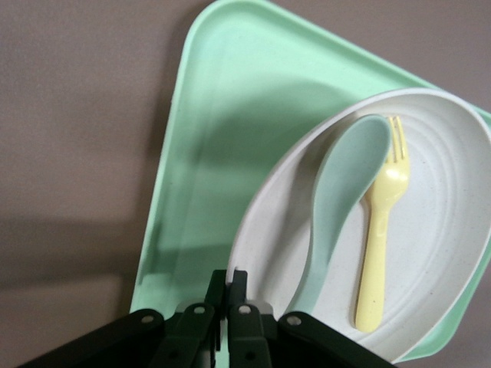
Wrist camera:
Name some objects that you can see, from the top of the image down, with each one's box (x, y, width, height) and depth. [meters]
green tray: [131, 0, 360, 360]; 0.166 m
green spoon: [288, 115, 103, 198]; 0.146 m
yellow fork: [355, 117, 55, 215]; 0.170 m

